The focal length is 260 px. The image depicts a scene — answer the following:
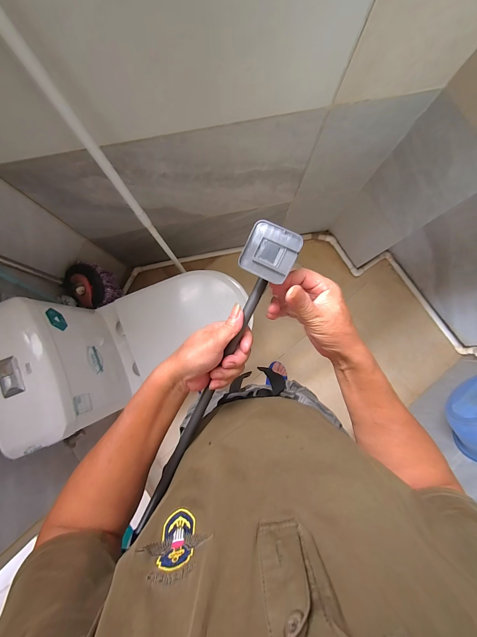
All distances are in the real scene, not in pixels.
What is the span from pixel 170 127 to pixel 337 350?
0.603 metres

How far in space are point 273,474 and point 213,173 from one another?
0.774 metres

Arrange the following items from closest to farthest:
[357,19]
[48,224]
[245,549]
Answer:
[245,549] → [357,19] → [48,224]

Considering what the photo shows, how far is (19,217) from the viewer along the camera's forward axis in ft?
2.301

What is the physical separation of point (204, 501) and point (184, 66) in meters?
0.697

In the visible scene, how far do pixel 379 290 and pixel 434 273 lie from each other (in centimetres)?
24.1

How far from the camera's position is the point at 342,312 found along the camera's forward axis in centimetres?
31.0

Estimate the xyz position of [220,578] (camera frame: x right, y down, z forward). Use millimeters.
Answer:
(-13, 183, 184)

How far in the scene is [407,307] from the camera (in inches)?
54.69

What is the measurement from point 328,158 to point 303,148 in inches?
4.82

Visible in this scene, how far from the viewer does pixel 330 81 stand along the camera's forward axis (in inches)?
21.73

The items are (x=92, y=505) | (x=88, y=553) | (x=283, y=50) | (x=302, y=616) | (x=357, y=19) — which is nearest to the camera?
(x=302, y=616)

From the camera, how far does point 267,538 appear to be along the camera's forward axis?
213 millimetres

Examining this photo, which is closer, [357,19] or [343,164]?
[357,19]

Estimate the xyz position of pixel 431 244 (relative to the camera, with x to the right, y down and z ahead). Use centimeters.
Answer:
(85.3, -32.7, 115.4)

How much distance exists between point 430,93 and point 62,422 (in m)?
1.176

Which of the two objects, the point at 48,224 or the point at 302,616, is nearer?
the point at 302,616

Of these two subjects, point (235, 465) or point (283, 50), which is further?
point (283, 50)

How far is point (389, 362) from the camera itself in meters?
1.324

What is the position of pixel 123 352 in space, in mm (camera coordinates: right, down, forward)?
(-413, 122, 940)

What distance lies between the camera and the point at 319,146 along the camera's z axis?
29.99 inches

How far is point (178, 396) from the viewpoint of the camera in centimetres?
34.0

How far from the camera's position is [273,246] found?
0.302 meters
